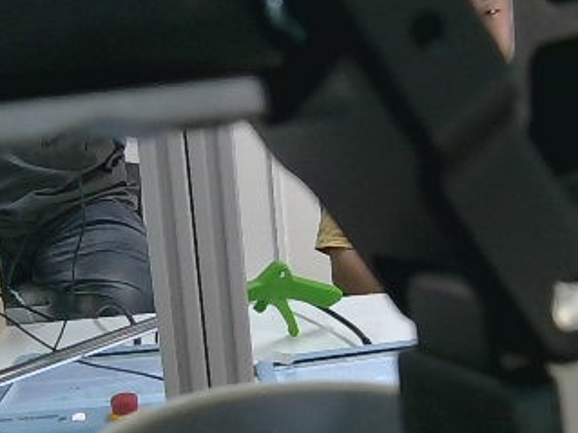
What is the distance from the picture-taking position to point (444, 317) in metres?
0.110

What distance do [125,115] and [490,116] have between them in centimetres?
4.0

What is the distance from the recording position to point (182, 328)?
549 millimetres

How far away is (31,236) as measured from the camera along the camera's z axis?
1.523 metres

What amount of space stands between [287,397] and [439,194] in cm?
6.3

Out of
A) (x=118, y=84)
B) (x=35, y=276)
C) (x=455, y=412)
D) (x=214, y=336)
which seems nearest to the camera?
(x=118, y=84)

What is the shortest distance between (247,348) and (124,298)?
2.771 ft

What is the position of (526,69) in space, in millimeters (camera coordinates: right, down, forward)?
(33, -20, 118)

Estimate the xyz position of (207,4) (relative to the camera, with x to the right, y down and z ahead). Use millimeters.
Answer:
(-8, -21, 83)

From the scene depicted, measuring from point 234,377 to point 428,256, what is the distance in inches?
18.51

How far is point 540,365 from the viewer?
104 millimetres

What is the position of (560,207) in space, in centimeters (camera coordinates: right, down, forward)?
(3.2, -0.1, 10.1)

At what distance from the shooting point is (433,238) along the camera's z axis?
102 millimetres

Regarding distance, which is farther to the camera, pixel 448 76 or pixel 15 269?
pixel 15 269

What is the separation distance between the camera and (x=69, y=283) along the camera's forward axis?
1.448 metres

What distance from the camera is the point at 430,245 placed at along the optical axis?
0.338 ft

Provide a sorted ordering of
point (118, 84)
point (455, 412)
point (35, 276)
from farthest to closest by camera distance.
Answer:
point (35, 276) → point (455, 412) → point (118, 84)

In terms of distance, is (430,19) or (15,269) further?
(15,269)

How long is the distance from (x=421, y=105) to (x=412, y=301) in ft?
0.106

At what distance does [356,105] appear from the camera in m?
0.094

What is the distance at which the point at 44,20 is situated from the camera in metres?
0.079

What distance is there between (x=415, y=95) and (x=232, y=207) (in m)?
0.449
